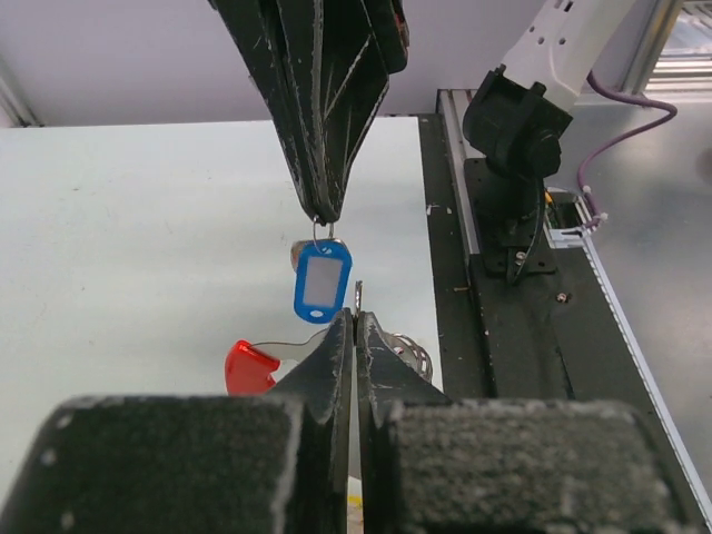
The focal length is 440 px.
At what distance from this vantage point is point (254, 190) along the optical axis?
21.75 inches

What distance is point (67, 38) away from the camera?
663 mm

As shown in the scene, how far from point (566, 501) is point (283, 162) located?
0.60 m

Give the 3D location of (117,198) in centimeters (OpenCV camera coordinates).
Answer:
(-31.3, -9.3, 55.7)

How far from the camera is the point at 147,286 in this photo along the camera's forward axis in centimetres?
44.9

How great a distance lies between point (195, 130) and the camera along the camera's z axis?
26.31 inches

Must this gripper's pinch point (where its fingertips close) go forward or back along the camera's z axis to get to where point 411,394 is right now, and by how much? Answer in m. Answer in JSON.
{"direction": "back", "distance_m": 0.068}

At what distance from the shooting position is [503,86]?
38.3cm

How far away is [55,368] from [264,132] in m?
0.42

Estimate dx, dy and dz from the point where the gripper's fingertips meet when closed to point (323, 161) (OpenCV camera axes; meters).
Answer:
(-0.012, -0.058, 0.011)

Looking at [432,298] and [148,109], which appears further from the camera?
[148,109]

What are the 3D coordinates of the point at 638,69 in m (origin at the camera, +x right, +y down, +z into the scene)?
(0.417, -0.301, 0.645)

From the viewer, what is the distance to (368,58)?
0.607 feet

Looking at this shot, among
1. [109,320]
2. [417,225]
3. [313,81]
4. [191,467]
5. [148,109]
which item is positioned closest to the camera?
[191,467]

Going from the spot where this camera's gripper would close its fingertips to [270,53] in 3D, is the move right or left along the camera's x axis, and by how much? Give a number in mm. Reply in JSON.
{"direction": "left", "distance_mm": 30}

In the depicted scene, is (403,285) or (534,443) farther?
(403,285)

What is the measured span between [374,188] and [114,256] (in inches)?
12.27

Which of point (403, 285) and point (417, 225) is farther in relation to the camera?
point (417, 225)

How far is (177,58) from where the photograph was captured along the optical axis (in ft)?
2.22

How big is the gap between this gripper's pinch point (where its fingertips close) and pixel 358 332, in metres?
0.03

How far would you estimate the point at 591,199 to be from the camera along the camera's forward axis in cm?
49.1

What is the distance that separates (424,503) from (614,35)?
785 mm

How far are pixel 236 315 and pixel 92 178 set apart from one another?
349 millimetres

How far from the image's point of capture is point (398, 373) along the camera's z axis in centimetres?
9.2

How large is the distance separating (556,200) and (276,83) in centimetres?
43.1

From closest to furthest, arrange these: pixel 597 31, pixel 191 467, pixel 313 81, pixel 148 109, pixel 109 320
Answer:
pixel 191 467 → pixel 313 81 → pixel 597 31 → pixel 109 320 → pixel 148 109

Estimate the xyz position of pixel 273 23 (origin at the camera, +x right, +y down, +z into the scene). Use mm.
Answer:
(-31, -88, 154)
